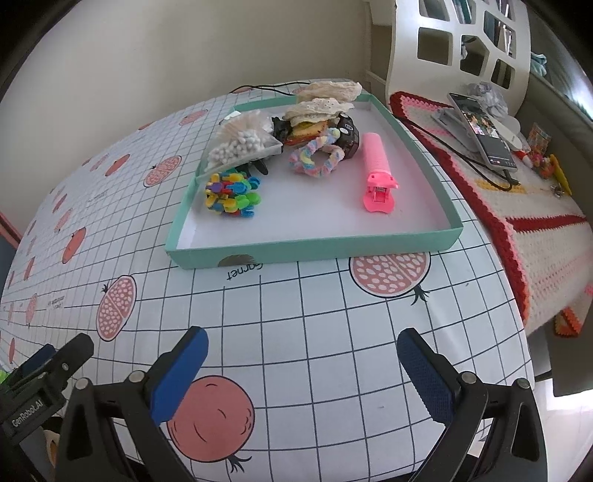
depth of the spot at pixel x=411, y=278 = 6 in.
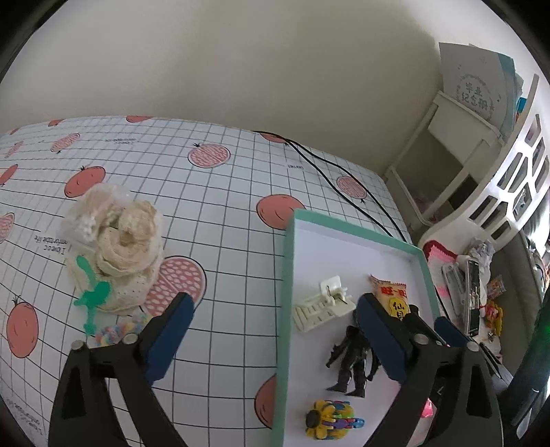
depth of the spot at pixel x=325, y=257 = 10 in.
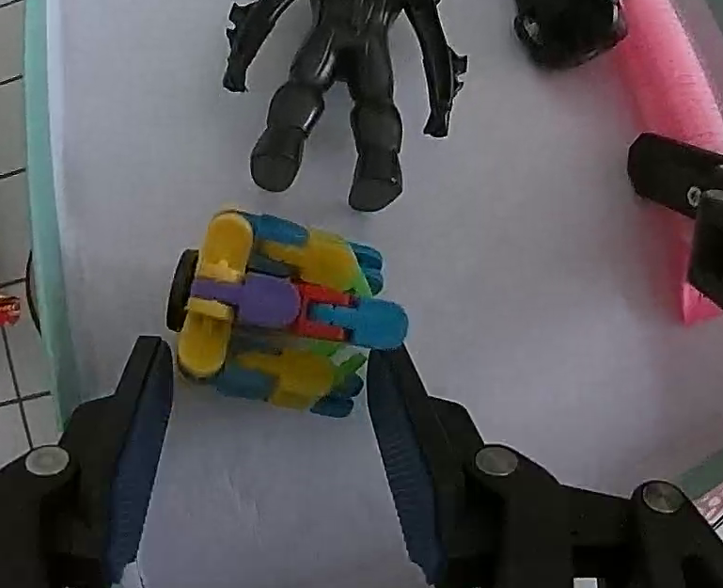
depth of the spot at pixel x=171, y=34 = 6 in.
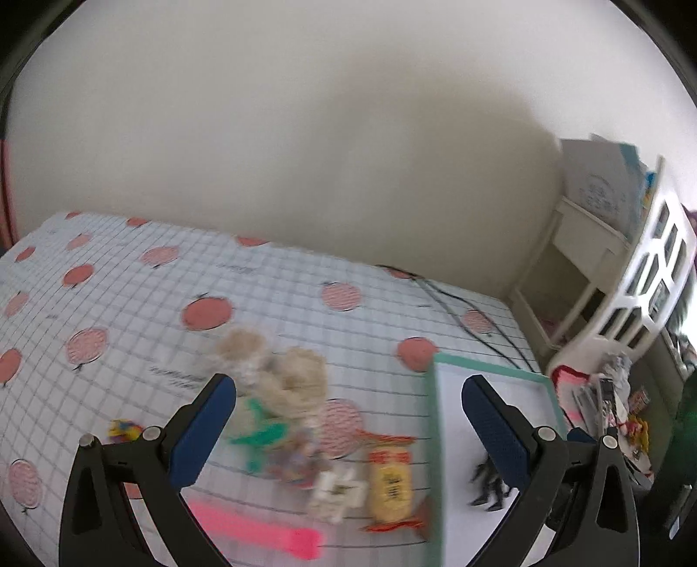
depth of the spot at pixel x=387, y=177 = 19 in.
